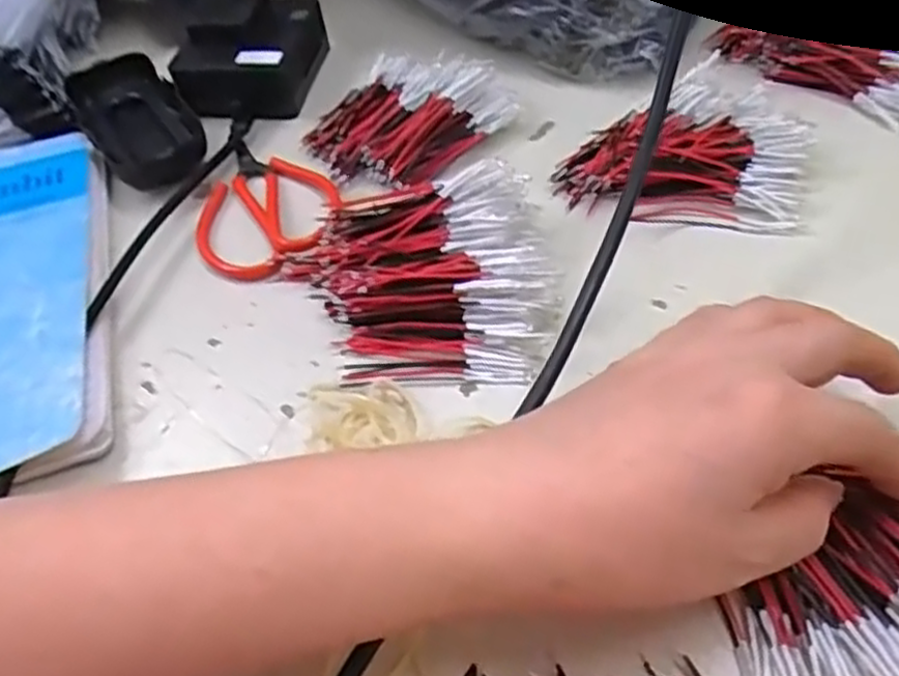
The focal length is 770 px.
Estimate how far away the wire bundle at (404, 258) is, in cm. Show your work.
Edge pixels: (279, 274), (559, 274)
Actual size: about 12.4 cm
Apparent size = 559 - 279 = 280 px
Distance from the camera = focal length * actual size / apparent size = 770 * 12.4 / 280 = 34.1 cm
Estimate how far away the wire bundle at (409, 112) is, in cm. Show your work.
Edge pixels: (332, 178), (490, 63)
Actual size: about 10.7 cm
Apparent size = sqrt((490 - 332)^2 + (178 - 63)^2) = 195 px
Distance from the camera = focal length * actual size / apparent size = 770 * 10.7 / 195 = 42.3 cm
